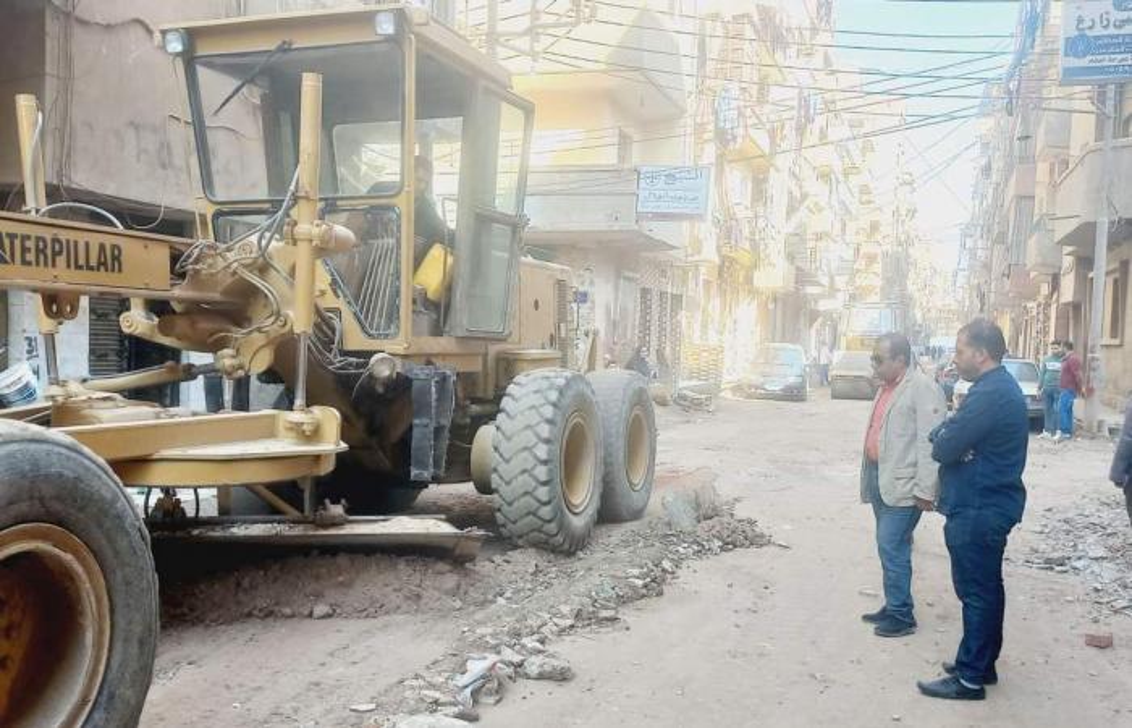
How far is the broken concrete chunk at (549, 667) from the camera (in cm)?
433.2
